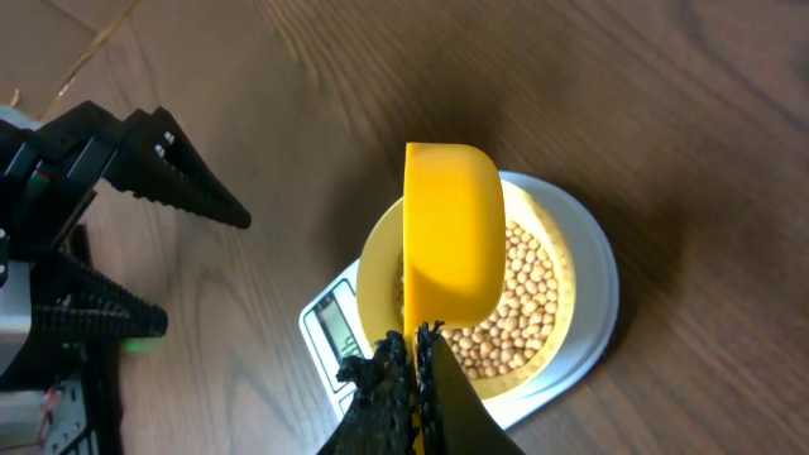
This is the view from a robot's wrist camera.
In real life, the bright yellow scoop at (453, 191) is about 5.8 cm long.
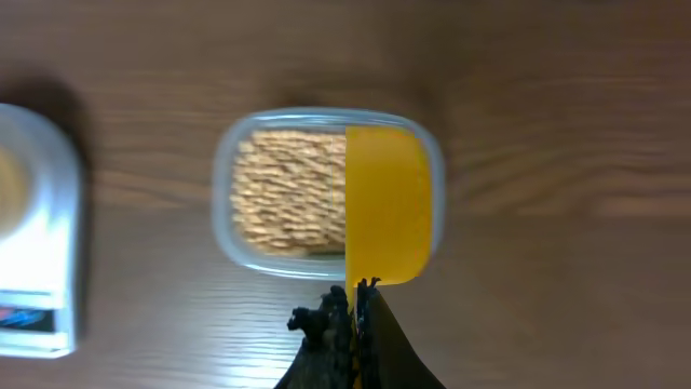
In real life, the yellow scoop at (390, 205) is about 5.7 cm long.
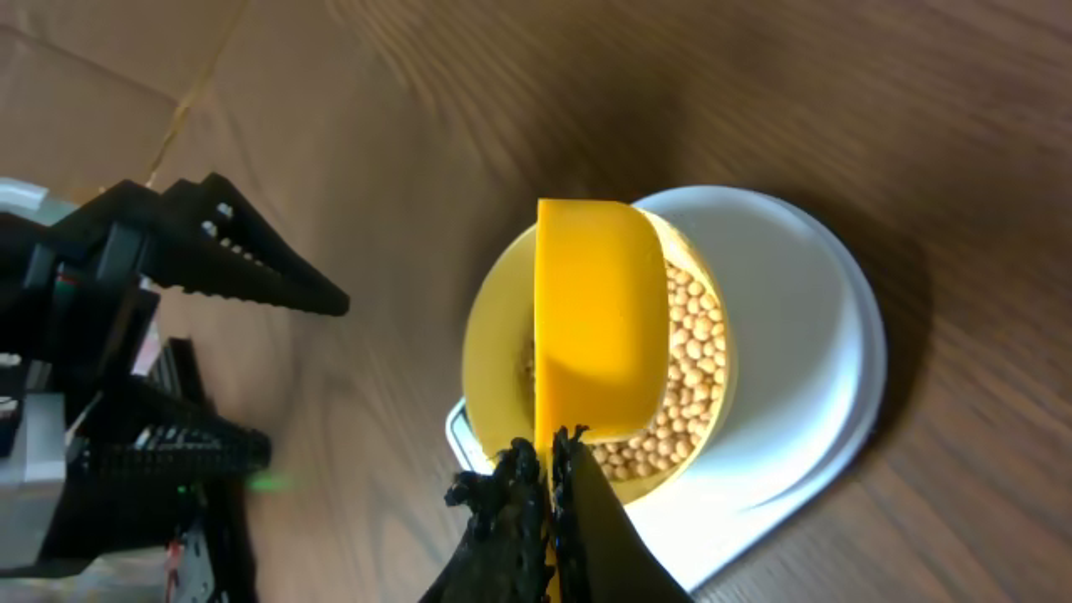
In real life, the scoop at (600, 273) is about 5.6 cm long.
